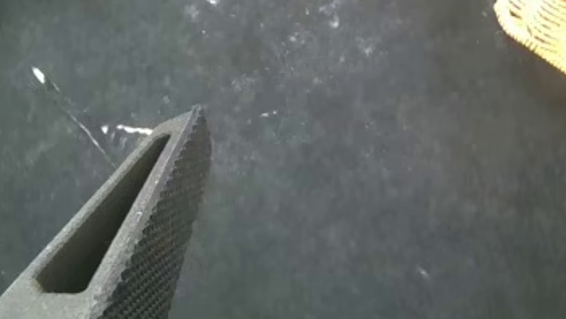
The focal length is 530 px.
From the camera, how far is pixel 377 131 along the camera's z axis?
0.301 metres

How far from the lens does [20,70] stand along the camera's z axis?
15.05 inches

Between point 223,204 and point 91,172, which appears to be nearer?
point 223,204

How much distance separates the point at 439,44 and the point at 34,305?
0.924 ft

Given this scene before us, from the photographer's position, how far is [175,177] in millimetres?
114

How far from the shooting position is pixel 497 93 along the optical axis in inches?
11.52

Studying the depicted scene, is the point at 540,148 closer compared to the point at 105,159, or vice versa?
the point at 540,148

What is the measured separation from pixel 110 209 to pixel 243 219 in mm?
199

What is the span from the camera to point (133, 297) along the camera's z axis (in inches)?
3.69

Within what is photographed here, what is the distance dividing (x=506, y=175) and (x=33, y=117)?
0.297 meters

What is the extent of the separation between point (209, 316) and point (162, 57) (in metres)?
0.173

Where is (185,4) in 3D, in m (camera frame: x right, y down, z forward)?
(-0.066, -0.107, 0.376)

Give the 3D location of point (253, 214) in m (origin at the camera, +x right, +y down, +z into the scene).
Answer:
(-0.016, 0.031, 0.300)

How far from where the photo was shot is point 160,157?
11.5 centimetres

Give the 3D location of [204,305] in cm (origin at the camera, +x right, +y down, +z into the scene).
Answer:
(-4.0, 7.6, 28.5)

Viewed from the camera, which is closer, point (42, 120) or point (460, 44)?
point (460, 44)

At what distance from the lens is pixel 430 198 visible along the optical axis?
0.278m

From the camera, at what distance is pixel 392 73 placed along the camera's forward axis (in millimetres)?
315

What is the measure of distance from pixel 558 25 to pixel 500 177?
3.51 inches

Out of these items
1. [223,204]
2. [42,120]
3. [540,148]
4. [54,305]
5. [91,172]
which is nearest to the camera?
[54,305]

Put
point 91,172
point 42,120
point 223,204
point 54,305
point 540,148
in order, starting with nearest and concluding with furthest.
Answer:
point 54,305 < point 540,148 < point 223,204 < point 91,172 < point 42,120

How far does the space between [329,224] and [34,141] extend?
0.197 metres

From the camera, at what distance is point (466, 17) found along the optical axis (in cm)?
31.8
